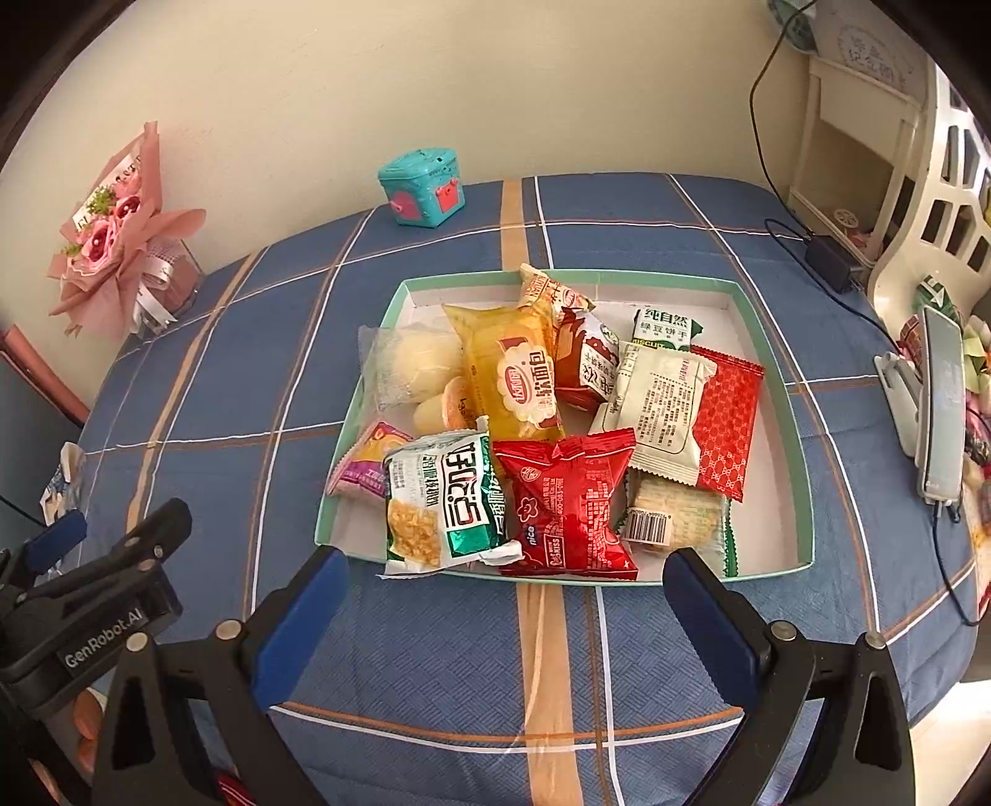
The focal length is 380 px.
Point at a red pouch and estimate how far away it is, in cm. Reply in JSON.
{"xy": [564, 503], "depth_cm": 16.6}
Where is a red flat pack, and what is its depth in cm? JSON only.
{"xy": [728, 416], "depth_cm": 20.6}
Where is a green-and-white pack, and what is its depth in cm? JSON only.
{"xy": [443, 503], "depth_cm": 16.8}
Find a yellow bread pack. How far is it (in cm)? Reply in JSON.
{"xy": [511, 372], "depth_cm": 19.5}
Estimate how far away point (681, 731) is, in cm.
14.4
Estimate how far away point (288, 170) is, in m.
0.42
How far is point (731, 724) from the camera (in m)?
0.14
